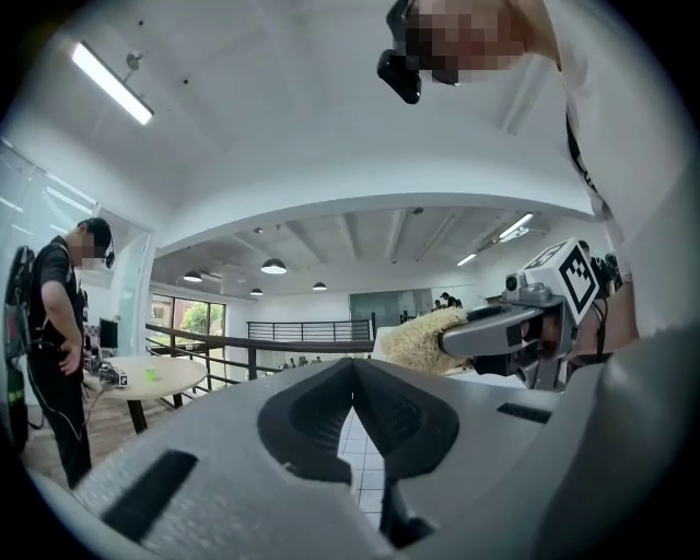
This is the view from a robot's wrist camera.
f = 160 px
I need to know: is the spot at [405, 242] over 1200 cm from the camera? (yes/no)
no
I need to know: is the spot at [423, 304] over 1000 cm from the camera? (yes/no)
no
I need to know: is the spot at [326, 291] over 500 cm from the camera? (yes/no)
yes
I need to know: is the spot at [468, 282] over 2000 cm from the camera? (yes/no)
no
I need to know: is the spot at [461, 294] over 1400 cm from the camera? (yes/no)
no
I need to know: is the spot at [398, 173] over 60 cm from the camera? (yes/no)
yes
